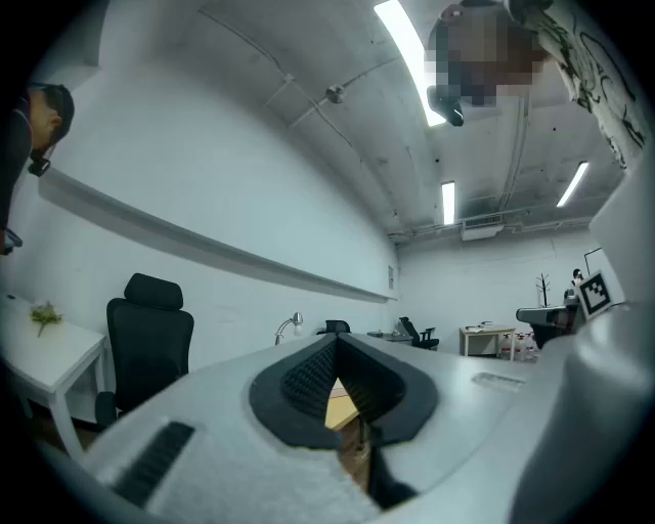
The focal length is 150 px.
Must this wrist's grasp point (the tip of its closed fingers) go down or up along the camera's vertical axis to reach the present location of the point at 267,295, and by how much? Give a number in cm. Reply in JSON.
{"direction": "down", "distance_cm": 25.6}

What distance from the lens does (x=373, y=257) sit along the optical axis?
274.4 cm

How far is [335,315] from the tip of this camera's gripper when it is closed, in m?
1.947

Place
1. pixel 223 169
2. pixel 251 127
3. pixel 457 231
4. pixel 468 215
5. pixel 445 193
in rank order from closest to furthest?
pixel 223 169, pixel 251 127, pixel 445 193, pixel 468 215, pixel 457 231

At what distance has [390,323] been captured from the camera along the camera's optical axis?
11.001 ft

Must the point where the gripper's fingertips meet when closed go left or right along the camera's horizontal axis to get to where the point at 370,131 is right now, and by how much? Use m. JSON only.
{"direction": "right", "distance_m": 0.505}

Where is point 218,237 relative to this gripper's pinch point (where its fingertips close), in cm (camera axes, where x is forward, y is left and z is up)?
(75.9, 74.0, 19.3)

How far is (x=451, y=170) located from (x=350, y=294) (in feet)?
8.732

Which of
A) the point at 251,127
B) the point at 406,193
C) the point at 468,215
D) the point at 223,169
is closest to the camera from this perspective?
the point at 223,169

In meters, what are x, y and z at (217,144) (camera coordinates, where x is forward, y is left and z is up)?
(0.852, 0.863, 0.871)

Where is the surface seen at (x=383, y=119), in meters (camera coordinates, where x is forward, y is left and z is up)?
(1.452, -0.636, 1.720)

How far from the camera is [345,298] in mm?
2153

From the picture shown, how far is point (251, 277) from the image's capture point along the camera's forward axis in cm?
116.0

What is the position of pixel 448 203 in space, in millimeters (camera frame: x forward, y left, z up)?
(1986, -1825, 875)

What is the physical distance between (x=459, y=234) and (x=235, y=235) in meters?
4.568

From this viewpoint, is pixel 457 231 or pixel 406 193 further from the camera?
pixel 457 231

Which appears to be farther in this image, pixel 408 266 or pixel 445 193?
pixel 408 266

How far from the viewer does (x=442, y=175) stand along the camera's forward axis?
2113 mm

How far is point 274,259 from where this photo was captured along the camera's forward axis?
1.198 meters

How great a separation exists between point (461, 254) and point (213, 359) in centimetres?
471.7

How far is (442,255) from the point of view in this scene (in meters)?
3.434

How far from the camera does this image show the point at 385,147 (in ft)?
5.999

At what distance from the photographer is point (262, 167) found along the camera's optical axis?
1.174 metres

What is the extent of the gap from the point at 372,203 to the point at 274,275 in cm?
218.7

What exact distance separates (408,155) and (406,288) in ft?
10.247

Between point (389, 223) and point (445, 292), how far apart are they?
215.1cm

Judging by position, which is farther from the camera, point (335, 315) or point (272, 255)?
point (335, 315)
